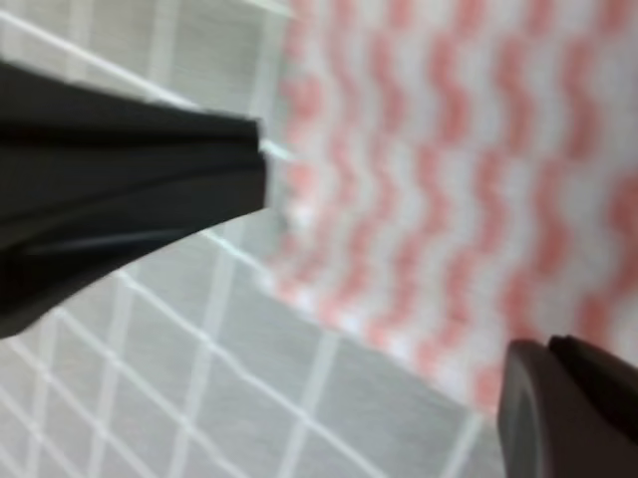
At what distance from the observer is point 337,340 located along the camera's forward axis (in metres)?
0.183

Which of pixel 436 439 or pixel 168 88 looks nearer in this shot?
pixel 436 439

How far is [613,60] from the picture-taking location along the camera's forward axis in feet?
0.415

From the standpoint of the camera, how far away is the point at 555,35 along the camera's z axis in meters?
0.132

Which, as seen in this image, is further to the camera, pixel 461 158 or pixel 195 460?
pixel 195 460

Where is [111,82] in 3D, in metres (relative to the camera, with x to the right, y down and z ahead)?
(-0.073, -0.065, 0.227)

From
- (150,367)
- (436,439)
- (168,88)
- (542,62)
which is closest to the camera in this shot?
(542,62)

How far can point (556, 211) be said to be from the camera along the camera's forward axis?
5.46 inches

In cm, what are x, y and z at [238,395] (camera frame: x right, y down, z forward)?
(-2.4, 4.9, 21.2)

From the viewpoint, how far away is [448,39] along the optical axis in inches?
5.77

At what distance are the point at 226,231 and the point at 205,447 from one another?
3.29 inches

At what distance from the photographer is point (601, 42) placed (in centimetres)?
12.7

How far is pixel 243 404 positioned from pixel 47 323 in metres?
0.120

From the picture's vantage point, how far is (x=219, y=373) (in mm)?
216

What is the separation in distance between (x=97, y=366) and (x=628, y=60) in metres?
0.225

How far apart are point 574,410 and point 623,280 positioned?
6.2 centimetres

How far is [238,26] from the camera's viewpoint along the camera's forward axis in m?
0.186

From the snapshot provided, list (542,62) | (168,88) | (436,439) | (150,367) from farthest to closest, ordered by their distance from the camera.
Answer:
(150,367), (168,88), (436,439), (542,62)

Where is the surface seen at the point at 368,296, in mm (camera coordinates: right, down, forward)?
(17, 11, 173)

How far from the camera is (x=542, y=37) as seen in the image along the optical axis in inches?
5.27

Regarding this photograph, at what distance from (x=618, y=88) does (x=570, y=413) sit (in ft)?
0.256

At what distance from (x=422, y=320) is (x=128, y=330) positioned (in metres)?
0.131

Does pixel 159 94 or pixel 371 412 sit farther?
pixel 159 94
